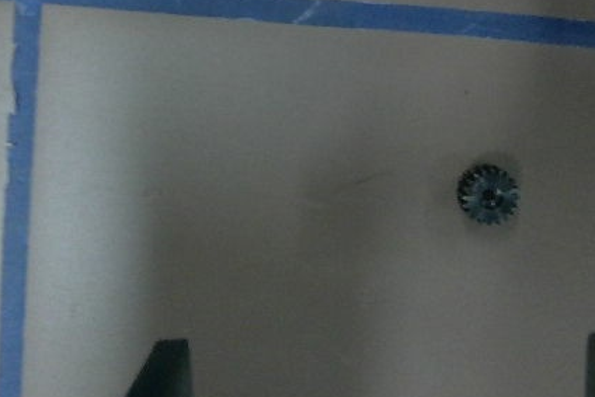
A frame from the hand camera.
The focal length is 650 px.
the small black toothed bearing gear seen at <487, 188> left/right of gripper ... right
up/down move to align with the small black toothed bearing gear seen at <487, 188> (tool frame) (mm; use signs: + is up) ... 21
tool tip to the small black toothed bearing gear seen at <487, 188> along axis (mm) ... 90
